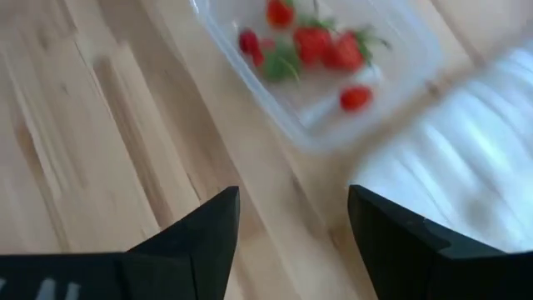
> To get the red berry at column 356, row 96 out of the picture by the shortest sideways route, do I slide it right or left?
Right.
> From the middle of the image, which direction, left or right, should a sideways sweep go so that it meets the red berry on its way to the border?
Right.
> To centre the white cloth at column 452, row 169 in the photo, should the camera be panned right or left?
Right.
